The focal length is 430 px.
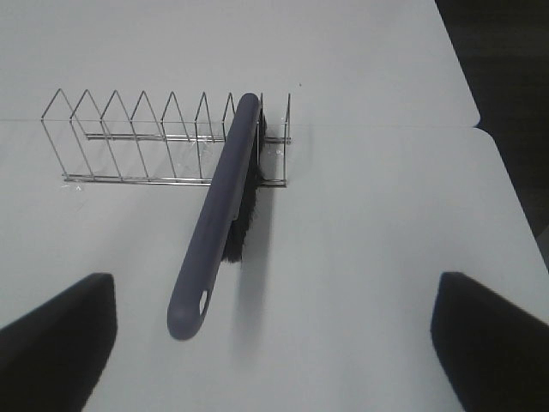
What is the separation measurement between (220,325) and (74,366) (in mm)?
384

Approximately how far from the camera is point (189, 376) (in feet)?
1.43

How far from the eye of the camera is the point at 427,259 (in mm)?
516

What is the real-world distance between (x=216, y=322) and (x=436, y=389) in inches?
9.14

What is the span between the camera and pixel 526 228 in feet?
1.78

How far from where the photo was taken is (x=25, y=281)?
0.50m

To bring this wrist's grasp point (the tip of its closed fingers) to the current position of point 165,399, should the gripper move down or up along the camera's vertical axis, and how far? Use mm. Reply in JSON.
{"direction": "down", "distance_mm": 170}

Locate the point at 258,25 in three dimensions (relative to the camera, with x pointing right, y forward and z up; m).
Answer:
(-0.032, 0.832, 0.322)

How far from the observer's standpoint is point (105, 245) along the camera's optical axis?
0.53m

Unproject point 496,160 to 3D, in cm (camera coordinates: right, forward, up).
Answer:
(31.4, 61.5, 4.4)

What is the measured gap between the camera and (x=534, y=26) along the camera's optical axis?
2293 millimetres

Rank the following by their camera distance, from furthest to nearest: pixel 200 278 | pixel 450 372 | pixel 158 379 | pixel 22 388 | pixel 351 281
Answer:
pixel 351 281, pixel 158 379, pixel 200 278, pixel 450 372, pixel 22 388

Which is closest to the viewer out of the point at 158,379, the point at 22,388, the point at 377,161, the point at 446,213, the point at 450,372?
the point at 22,388

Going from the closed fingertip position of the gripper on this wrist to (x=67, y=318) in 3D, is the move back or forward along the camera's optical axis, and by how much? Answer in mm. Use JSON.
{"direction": "back", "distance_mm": 28}

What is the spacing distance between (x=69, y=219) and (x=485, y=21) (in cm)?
243.8

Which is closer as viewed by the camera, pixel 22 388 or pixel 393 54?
pixel 22 388

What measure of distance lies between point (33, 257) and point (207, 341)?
0.24 m

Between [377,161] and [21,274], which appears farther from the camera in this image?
[377,161]

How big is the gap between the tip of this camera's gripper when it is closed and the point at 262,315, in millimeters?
368

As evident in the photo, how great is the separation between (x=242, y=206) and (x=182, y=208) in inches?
3.45

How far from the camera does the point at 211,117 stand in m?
0.67

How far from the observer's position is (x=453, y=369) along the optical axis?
0.361 feet

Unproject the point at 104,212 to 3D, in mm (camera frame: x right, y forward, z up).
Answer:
(-221, 559, -26)

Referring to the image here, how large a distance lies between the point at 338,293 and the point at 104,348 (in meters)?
0.40

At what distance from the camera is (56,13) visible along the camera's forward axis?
85.4 cm

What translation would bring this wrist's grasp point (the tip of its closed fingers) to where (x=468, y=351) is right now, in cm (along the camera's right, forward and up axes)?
(4.6, -1.7, -0.7)

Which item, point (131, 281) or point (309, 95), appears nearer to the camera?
point (131, 281)
